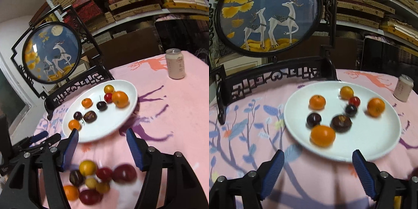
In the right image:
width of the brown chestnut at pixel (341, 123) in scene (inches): 1.6
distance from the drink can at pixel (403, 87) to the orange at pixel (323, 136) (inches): 14.1
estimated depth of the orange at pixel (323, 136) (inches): 7.1
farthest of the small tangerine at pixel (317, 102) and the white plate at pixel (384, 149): small tangerine
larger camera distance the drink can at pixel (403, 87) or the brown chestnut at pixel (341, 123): drink can
